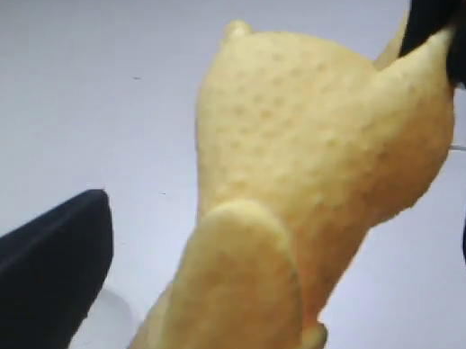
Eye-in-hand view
fingertip-to-chicken at [315, 149] displacement:
0.005 m right; 0.029 m up; 0.006 m back
